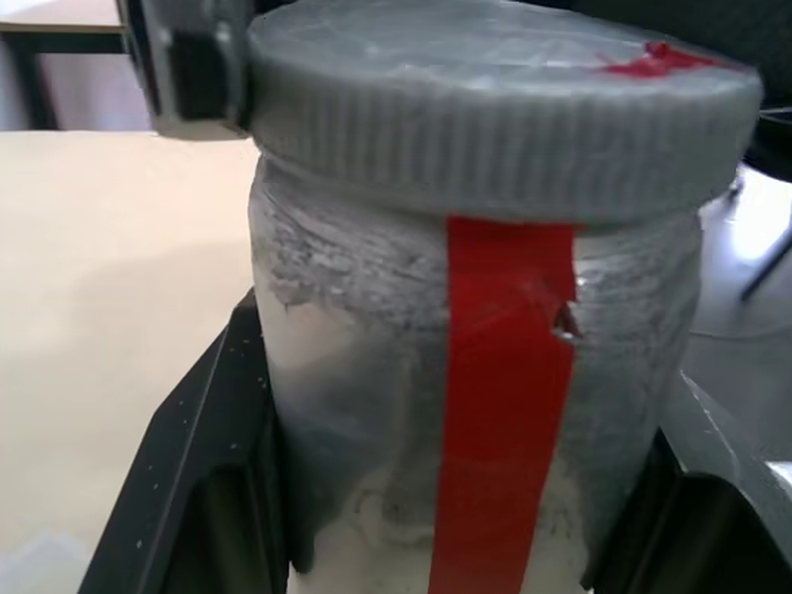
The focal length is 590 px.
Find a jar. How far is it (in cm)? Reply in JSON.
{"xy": [419, 120], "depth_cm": 5.1}
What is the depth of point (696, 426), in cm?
6.3
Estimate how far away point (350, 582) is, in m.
0.066
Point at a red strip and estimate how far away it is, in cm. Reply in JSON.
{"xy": [481, 541], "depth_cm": 5.9}
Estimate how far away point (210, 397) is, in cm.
6.3
